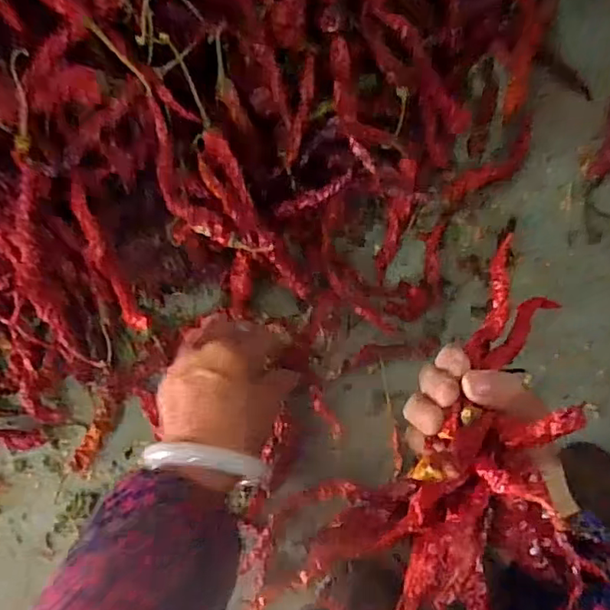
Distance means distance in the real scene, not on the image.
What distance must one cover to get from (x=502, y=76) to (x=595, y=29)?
0.096m

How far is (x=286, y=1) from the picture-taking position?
0.387m

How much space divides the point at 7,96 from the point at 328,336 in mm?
237

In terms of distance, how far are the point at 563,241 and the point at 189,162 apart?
285 millimetres

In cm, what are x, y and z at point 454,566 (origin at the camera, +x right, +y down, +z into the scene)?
(6.5, 11.4, 22.4)

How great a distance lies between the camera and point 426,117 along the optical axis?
437 millimetres

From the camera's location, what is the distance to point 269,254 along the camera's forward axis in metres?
0.420

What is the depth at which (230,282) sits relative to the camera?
1.410 ft

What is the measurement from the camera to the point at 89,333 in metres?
0.438

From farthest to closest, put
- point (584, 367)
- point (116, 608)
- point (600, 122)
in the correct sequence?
point (600, 122) > point (584, 367) > point (116, 608)

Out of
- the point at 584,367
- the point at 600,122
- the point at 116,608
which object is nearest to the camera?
the point at 116,608

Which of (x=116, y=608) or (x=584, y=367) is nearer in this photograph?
(x=116, y=608)

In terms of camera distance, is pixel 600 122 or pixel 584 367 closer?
pixel 584 367

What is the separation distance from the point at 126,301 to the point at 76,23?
6.44 inches

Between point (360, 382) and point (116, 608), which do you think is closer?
point (116, 608)

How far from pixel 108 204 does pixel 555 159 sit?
334 millimetres

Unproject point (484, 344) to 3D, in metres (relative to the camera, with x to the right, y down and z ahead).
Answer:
(0.096, 0.021, 0.288)

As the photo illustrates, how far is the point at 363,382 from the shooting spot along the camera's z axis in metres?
0.424

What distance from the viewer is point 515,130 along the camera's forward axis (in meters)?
0.448

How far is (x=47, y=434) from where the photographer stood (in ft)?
1.467

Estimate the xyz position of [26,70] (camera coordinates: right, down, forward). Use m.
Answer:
(-0.143, -0.120, 0.346)

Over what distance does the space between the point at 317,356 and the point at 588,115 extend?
29.3 centimetres

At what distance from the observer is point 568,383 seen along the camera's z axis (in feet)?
1.313
